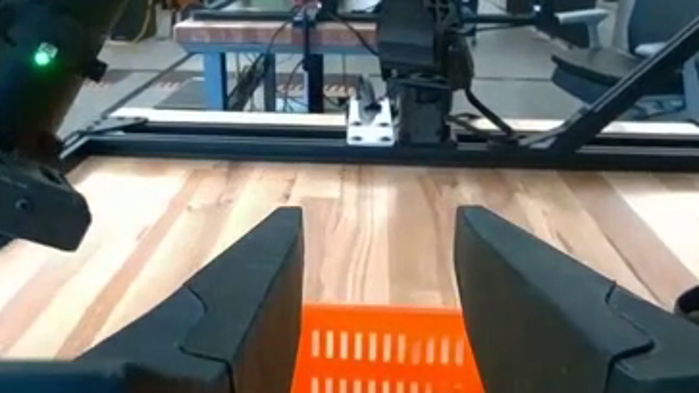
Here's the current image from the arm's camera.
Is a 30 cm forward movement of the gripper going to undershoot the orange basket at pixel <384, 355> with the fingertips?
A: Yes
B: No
B: No
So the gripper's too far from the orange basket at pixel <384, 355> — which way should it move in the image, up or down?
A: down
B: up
A: down
